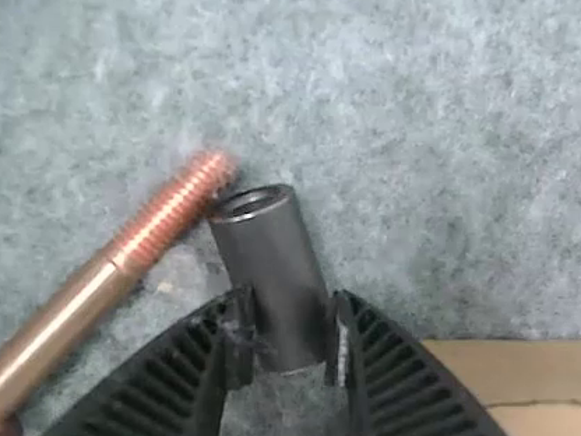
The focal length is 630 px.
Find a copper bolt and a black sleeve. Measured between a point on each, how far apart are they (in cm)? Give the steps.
Copper bolt: at (78, 312), depth: about 12.0 cm
Black sleeve: at (270, 273), depth: about 11.9 cm
Difference in the image plane: about 3.7 cm
Depth difference = 12.0 - 11.9 = 0.1 cm
Distance = sqrt(difference in the image plane^2 + depth difference^2) = sqrt(3.7^2 + 0.1^2) = 3.7 cm
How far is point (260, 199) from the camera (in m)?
0.12
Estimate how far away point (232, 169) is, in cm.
13.1
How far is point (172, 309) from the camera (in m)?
0.13
